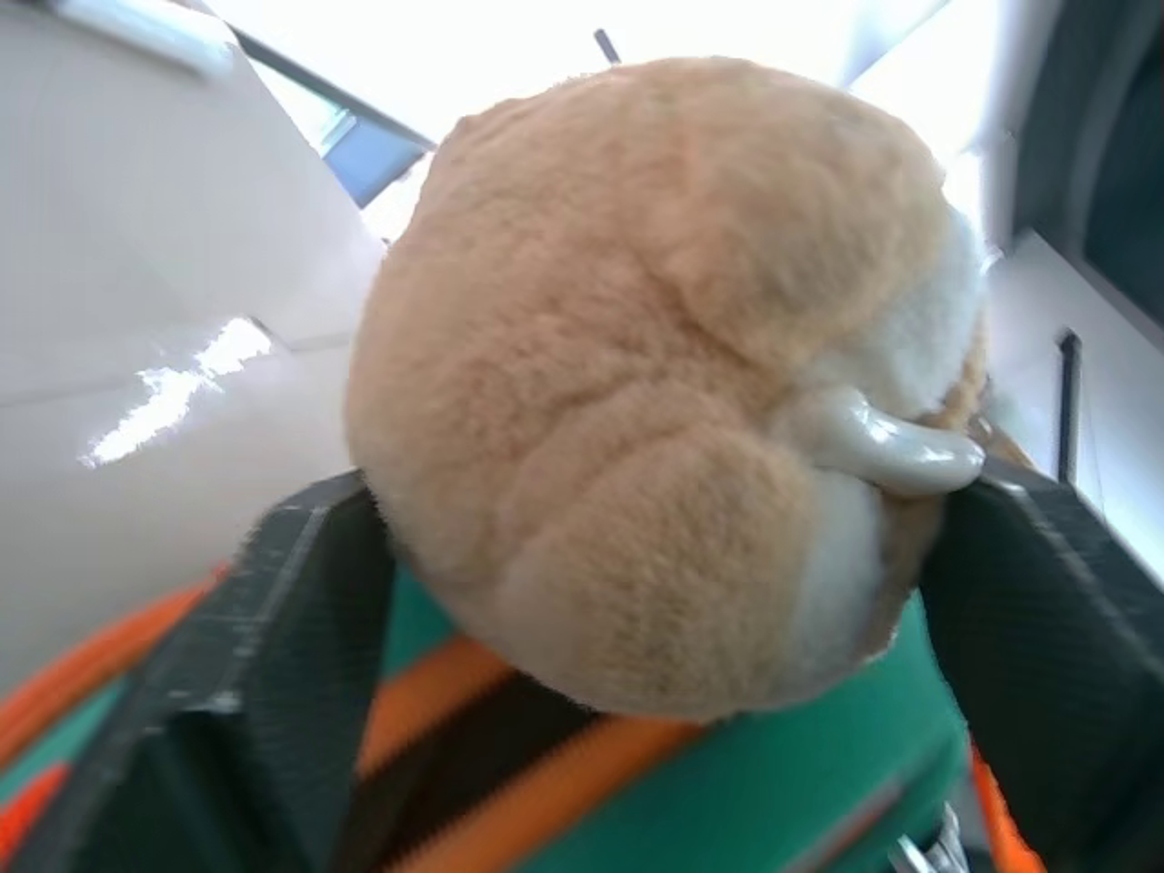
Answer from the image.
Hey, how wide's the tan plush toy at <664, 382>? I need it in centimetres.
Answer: Around 7.4 cm across.
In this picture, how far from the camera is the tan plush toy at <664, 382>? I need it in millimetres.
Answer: 72 mm.
